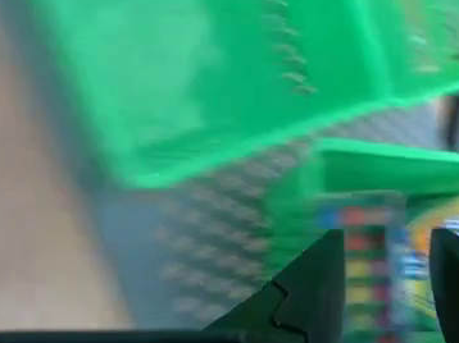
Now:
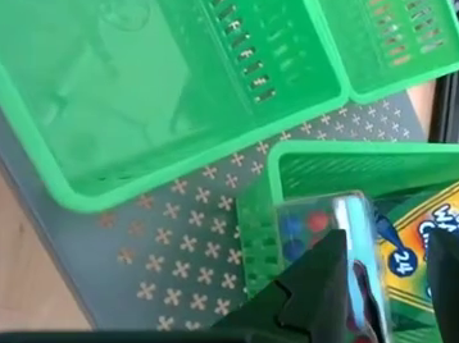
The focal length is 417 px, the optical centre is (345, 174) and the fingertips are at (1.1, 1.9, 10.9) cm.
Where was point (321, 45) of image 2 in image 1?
[362, 48]
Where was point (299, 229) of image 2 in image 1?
[333, 223]
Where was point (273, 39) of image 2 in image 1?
[318, 37]
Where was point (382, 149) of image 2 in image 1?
[412, 154]
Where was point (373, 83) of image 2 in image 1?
[406, 90]
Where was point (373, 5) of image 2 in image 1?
[403, 13]
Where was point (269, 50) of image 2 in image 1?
[313, 49]
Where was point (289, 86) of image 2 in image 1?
[331, 85]
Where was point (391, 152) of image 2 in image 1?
[420, 158]
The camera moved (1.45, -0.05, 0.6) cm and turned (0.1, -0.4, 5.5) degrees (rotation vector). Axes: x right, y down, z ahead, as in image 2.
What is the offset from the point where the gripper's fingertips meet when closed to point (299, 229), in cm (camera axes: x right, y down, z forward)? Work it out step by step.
Match in image 1: (333, 223)
Lens distortion: small
Corrected for the turn = (333, 223) rotated by (-0.1, 0.4, -5.5) degrees = (341, 225)
Disparity in x = 341 - 299 = 42 px
Pixels from centre = 341 - 345 = -4 px
Depth = (focal length * move right - pixels from centre * move ahead) / disparity = (417 * 1.45 - (-4) * 0.6) / 42 = (604.65 - (-2.4)) / 42 = 607.05 / 42 = 14.5 cm
Right of the camera = (x - centre x) * depth / focal length = (299 - 345) * 14.5 / 417 = -1.6 cm
Down from the camera = (y - centre y) * depth / focal length = (229 - 174) * 14.5 / 417 = 1.9 cm
Offset = (right, down, depth) - fingertips = (-1.6, 1.9, 14.5) - (1.1, 1.9, 10.9) = (-2.7, 0.0, 3.6) cm
Between the fingers? no
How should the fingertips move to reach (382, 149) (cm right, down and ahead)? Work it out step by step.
Match in image 1: (412, 154)
Lens distortion: small
Corrected for the turn = (412, 154) rotated by (-0.1, 0.4, -5.5) degrees = (413, 148)
Disparity in x = 413 - 382 = 31 px
Pixels from centre = 413 - 345 = 68 px
Depth = (focal length * move right - pixels from centre * move ahead) / disparity = (417 * 1.45 - 68 * 0.6) / 31 = (604.65 - 40.8) / 31 = 563.85 / 31 = 18.2 cm
Right of the camera = (x - centre x) * depth / focal length = (382 - 345) * 18.2 / 417 = 1.6 cm
Down from the camera = (y - centre y) * depth / focal length = (149 - 174) * 18.2 / 417 = -1.1 cm
Offset = (right, down, depth) - fingertips = (1.6, -1.1, 18.2) - (1.1, 1.9, 10.9) = (0.5, -3.0, 7.3) cm
Between the fingers? no
